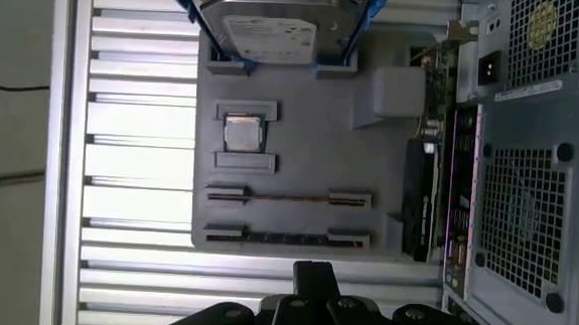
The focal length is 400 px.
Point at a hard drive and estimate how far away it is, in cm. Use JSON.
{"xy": [275, 15], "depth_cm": 23.6}
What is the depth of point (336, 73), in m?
0.337
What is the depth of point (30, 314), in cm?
116.2
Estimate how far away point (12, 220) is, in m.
1.164
